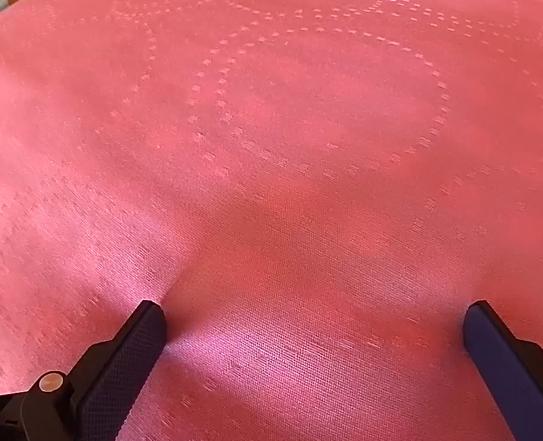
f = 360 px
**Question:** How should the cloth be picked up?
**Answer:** Pinch a fold of it gently between the fingers and lift slowly so it doesn't snag.

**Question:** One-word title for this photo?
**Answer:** Fabric

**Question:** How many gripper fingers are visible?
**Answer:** Two fingers

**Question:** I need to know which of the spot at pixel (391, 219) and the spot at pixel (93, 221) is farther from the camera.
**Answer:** spot at pixel (93, 221)

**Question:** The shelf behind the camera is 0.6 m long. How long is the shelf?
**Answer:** 0.6 m

